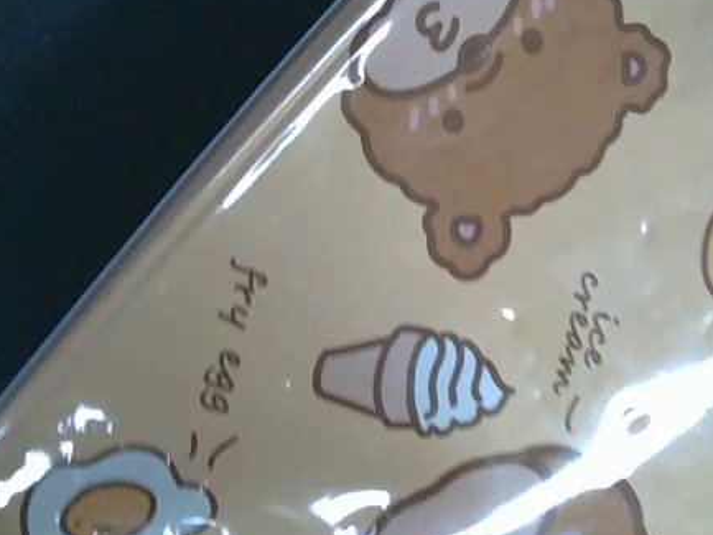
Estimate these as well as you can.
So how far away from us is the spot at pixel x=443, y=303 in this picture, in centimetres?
13.8 cm.

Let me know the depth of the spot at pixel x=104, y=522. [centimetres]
12.3 cm.

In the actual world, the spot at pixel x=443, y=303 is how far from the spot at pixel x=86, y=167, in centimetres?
9.7 cm.

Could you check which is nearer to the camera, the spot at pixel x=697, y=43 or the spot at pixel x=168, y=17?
The spot at pixel x=697, y=43.

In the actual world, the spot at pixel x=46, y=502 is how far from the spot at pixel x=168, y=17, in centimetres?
11.9 cm.

